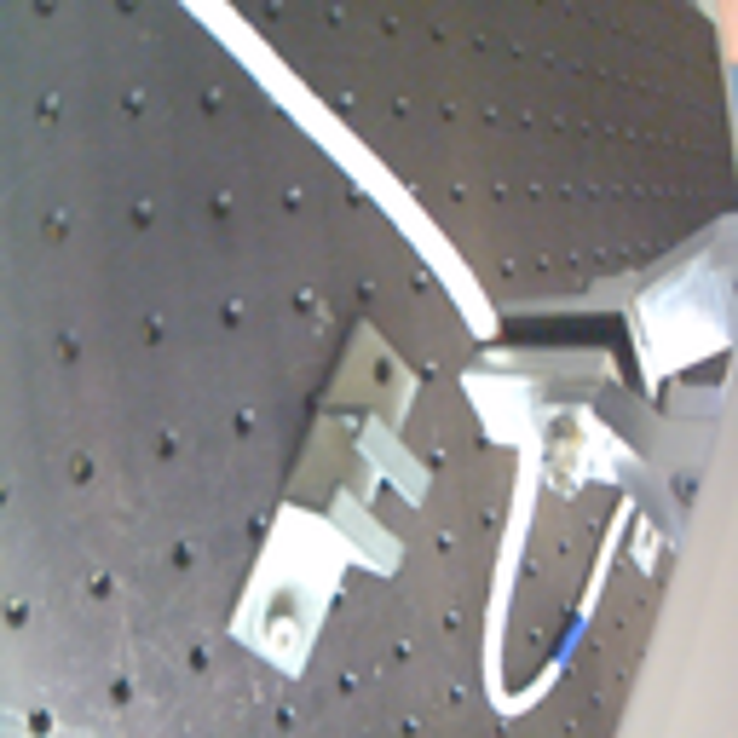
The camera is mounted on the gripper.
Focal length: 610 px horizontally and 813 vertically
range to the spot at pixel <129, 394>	16.3cm
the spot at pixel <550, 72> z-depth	27.8cm
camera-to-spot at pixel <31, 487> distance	14.6cm
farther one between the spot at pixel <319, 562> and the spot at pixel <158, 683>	The spot at pixel <319, 562>
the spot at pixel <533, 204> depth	26.5cm
